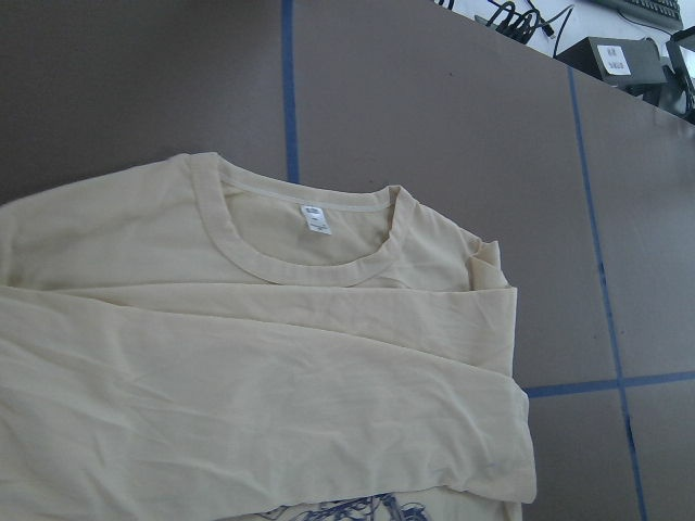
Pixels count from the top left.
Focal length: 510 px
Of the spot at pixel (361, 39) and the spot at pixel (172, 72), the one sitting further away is the spot at pixel (361, 39).
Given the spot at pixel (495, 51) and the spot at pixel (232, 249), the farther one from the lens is the spot at pixel (495, 51).
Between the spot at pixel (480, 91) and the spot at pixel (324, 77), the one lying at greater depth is the spot at pixel (480, 91).
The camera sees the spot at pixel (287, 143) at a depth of 392 millimetres.
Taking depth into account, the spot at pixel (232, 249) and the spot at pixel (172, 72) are 132 millimetres apart.
